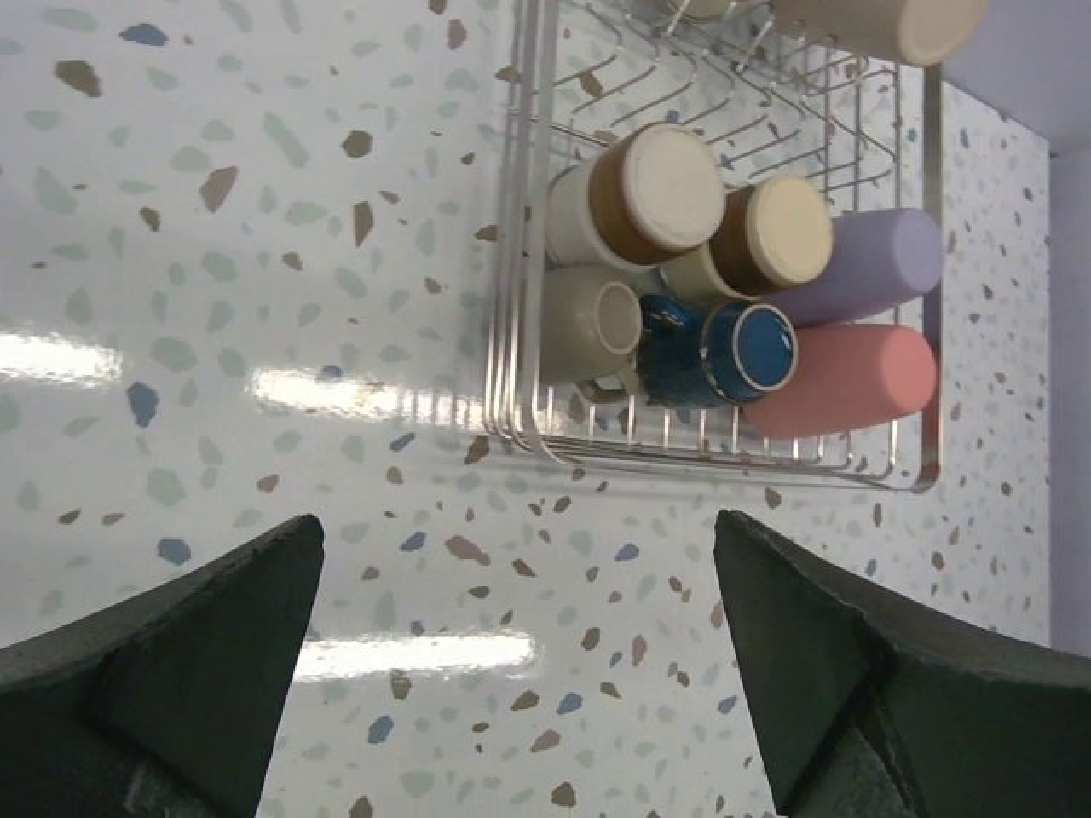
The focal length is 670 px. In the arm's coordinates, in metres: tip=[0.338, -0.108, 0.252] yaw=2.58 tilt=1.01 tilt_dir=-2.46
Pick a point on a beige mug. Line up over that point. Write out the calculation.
Beige mug: pixel (641, 203)
Where the gripper would land: (333, 492)
Offset right in the picture: about 0.125 m
Offset up in the picture: about 0.145 m
Picture right, in the arm's axes = (cos(yaw), sin(yaw)) = (cos(2.58), sin(2.58)) = (-0.846, 0.533)
Picture up, in the arm's axes = (-sin(yaw), cos(yaw)) = (-0.533, -0.846)
Move = offset right * picture right + offset up * picture up = 0.125 * (-0.846, 0.533) + 0.145 * (-0.533, -0.846) = (-0.183, -0.056) m
New position = tip + move = (0.338, -0.108) + (-0.183, -0.056) = (0.155, -0.164) m
Length of the move = sqrt((-0.183)^2 + (-0.056)^2) = 0.191 m
Lined up already (within 0.02 m)? 0.191 >= 0.02, so no
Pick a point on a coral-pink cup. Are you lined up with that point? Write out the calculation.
Coral-pink cup: pixel (865, 375)
Where the gripper would land: (333, 492)
Offset right in the picture: about 0.279 m
Offset up in the picture: about 0.068 m
Picture right, in the arm's axes = (cos(yaw), sin(yaw)) = (cos(2.58), sin(2.58)) = (-0.846, 0.533)
Picture up, in the arm's axes = (-sin(yaw), cos(yaw)) = (-0.533, -0.846)
Move = offset right * picture right + offset up * picture up = 0.279 * (-0.846, 0.533) + 0.068 * (-0.533, -0.846) = (-0.272, 0.091) m
New position = tip + move = (0.338, -0.108) + (-0.272, 0.091) = (0.066, -0.017) m
Length of the move = sqrt((-0.272)^2 + 0.091^2) = 0.287 m
Lined up (within 0.02 m)? 0.287 >= 0.02, so no
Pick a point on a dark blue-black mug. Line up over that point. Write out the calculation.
Dark blue-black mug: pixel (728, 353)
Where the gripper would land: (333, 492)
Offset right in the picture: about 0.192 m
Offset up in the picture: about 0.077 m
Picture right, in the arm's axes = (cos(yaw), sin(yaw)) = (cos(2.58), sin(2.58)) = (-0.846, 0.533)
Picture up, in the arm's axes = (-sin(yaw), cos(yaw)) = (-0.533, -0.846)
Move = offset right * picture right + offset up * picture up = 0.192 * (-0.846, 0.533) + 0.077 * (-0.533, -0.846) = (-0.203, 0.037) m
New position = tip + move = (0.338, -0.108) + (-0.203, 0.037) = (0.135, -0.071) m
Length of the move = sqrt((-0.203)^2 + 0.037^2) = 0.206 m
Lined up already (within 0.02 m)? 0.206 >= 0.02, so no
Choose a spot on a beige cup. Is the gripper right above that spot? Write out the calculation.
Beige cup: pixel (588, 302)
Where the gripper would land: (333, 492)
Offset right in the picture: about 0.112 m
Offset up in the picture: about 0.099 m
Picture right, in the arm's axes = (cos(yaw), sin(yaw)) = (cos(2.58), sin(2.58)) = (-0.846, 0.533)
Picture up, in the arm's axes = (-sin(yaw), cos(yaw)) = (-0.533, -0.846)
Move = offset right * picture right + offset up * picture up = 0.112 * (-0.846, 0.533) + 0.099 * (-0.533, -0.846) = (-0.148, -0.024) m
New position = tip + move = (0.338, -0.108) + (-0.148, -0.024) = (0.190, -0.132) m
Length of the move = sqrt((-0.148)^2 + (-0.024)^2) = 0.150 m
Lined up (within 0.02 m)? 0.150 >= 0.02, so no
